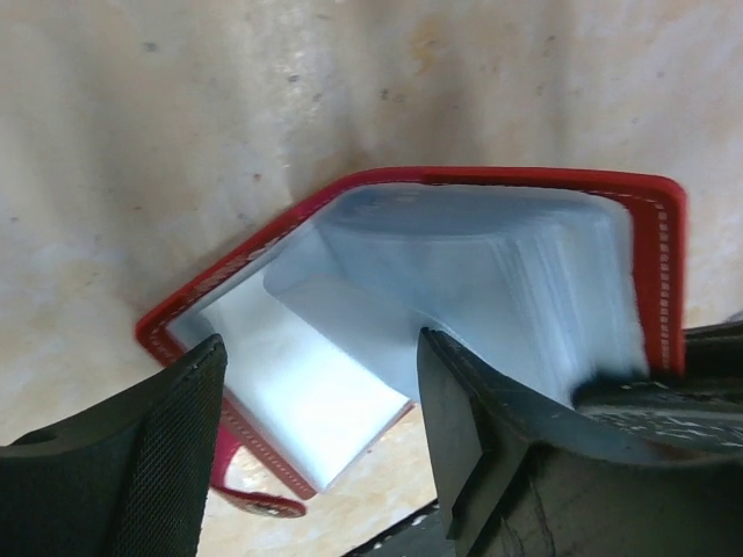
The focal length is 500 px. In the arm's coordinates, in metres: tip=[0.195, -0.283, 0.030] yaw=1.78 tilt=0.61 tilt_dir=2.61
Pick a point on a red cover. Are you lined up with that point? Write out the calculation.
Red cover: at (649, 194)
Spot straight below the gripper: (312, 327)
Error right in the picture: about 0.043 m
Error up in the picture: about 0.054 m
Picture right, in the arm's axes = (cos(yaw), sin(yaw)) = (cos(1.78), sin(1.78)) = (-0.208, 0.978)
Picture up, in the arm's axes = (-sin(yaw), cos(yaw)) = (-0.978, -0.208)
Move = error right * picture right + error up * picture up = 0.043 * (-0.208, 0.978) + 0.054 * (-0.978, -0.208) = (-0.062, 0.031) m
New position = tip + move = (0.195, -0.283) + (-0.062, 0.031) = (0.133, -0.252) m
Length of the move = sqrt((-0.062)^2 + 0.031^2) = 0.069 m
Lined up (within 0.02 m)? 0.069 >= 0.02, so no
